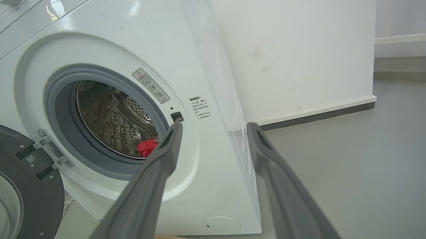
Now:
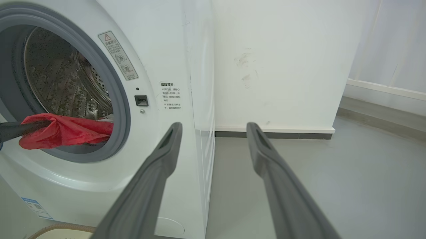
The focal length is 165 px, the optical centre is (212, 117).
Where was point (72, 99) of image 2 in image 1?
[118, 130]
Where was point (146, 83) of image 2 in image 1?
[177, 102]
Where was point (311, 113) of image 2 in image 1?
[344, 85]
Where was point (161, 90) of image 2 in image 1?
[191, 104]
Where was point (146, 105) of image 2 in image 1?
[181, 119]
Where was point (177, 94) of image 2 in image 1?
[205, 104]
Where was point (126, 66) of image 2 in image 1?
[158, 92]
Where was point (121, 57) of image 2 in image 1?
[153, 86]
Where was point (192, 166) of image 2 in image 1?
[233, 164]
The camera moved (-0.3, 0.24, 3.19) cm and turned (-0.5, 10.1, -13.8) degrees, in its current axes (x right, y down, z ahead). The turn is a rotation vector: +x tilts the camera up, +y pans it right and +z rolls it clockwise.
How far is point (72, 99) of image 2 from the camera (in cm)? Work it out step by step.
In image 1: (118, 130)
Lens distortion: small
Corrected for the turn = (118, 130) rotated by (0.5, -10.1, 13.8) degrees = (75, 101)
Shift in x = 75 - 72 = 3 px, too small to triangulate
Depth ≈ 63.9 cm
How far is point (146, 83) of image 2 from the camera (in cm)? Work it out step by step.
In image 1: (177, 102)
Lens distortion: small
Corrected for the turn = (177, 102) rotated by (0.5, -10.1, 13.8) degrees = (150, 88)
Shift in y = 88 - 83 = 5 px, too small to triangulate
Depth ≈ 29.3 cm
